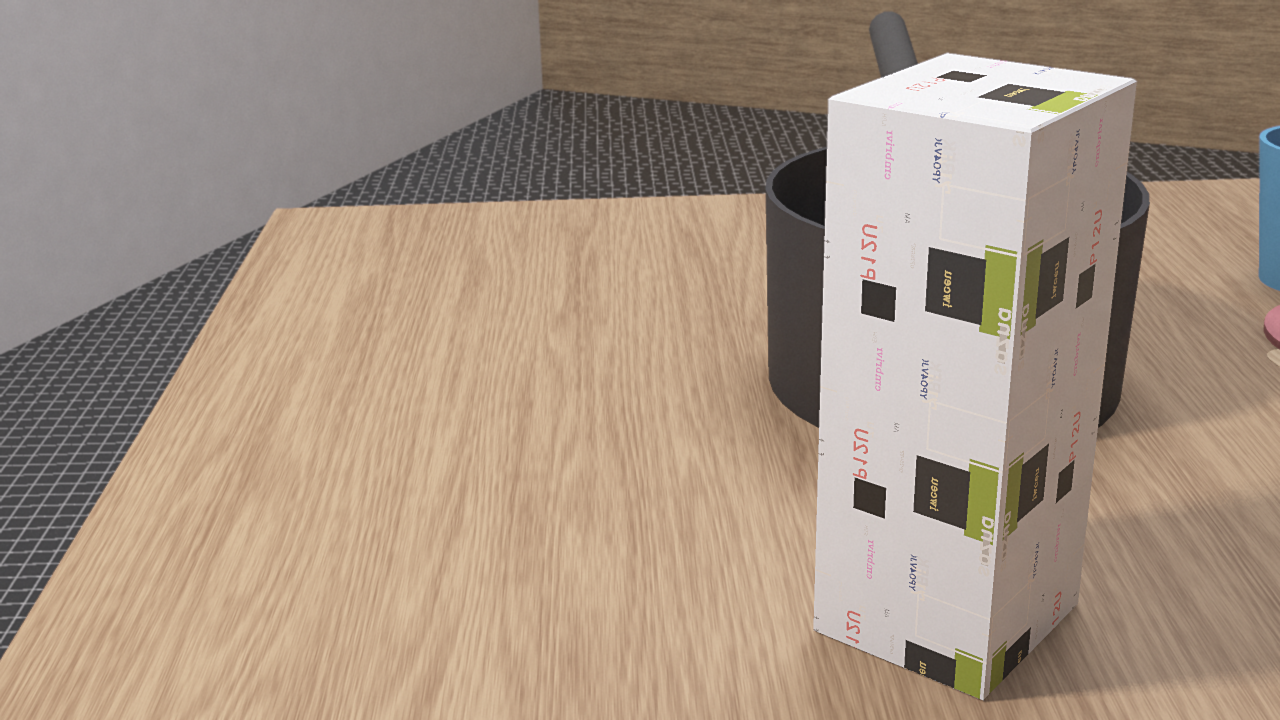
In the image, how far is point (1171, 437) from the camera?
0.658m

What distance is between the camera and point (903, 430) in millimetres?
475

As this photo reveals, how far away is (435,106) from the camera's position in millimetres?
4207

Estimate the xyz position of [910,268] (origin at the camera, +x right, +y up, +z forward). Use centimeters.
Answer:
(8.1, 2.7, 45.3)

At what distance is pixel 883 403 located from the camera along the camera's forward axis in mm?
476

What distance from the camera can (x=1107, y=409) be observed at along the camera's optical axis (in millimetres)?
670

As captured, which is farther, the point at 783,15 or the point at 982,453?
the point at 783,15

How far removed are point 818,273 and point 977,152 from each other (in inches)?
8.65

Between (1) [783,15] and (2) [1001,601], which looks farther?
(1) [783,15]

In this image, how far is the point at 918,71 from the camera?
47.8 cm

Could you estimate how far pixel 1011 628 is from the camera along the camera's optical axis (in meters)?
0.494

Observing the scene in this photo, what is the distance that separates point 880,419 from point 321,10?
11.203 ft

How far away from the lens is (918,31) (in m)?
4.200

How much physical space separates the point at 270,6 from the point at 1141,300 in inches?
118.80

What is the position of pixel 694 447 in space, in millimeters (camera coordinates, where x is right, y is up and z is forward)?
(24, -38, 660)

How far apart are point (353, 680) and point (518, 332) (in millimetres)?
302

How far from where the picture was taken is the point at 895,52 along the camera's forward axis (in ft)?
2.780

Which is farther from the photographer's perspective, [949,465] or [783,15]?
[783,15]

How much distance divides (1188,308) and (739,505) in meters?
0.319

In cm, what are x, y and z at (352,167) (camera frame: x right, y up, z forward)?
(-74.2, 49.7, 388.6)

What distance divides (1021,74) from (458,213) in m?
0.547
